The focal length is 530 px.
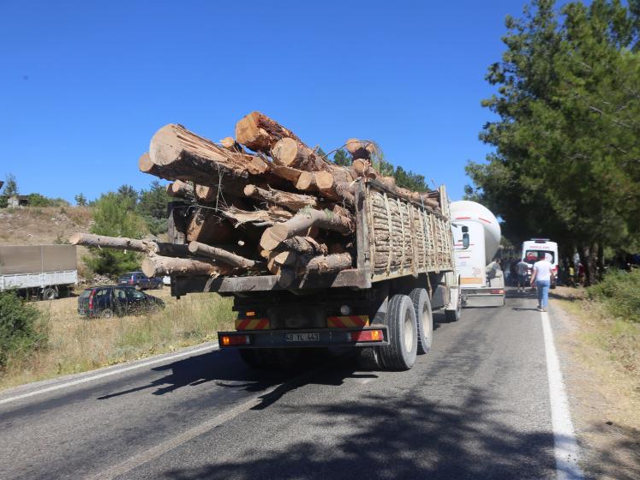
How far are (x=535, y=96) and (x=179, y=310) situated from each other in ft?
62.8

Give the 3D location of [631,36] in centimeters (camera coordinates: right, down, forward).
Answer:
(928, -606, 1549)

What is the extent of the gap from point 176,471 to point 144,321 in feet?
29.6

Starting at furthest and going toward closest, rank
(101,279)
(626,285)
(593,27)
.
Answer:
1. (101,279)
2. (593,27)
3. (626,285)

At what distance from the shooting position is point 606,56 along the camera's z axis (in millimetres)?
14585

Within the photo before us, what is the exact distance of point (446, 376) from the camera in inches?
278

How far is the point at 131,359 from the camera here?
966cm

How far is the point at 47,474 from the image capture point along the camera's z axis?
4220 mm

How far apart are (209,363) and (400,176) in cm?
2401

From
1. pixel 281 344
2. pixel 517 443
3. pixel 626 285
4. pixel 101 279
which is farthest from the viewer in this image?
pixel 101 279

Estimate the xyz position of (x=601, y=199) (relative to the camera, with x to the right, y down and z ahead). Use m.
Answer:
(8.29, -1.20, 15.38)

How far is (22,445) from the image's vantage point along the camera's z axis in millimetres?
4964

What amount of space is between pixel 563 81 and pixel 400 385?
40.7 feet

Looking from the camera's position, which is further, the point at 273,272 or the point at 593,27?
the point at 593,27

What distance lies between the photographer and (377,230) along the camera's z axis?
6.50 metres

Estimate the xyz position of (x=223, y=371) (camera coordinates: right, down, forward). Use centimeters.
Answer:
(-148, 201, 807)

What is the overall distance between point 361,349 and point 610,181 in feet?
35.8

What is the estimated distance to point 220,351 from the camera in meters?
9.93

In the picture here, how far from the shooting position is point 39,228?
178 feet

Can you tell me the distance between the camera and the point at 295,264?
5421mm

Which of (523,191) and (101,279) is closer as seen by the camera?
(523,191)

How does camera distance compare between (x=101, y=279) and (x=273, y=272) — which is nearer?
(x=273, y=272)

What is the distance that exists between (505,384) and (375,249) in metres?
2.35
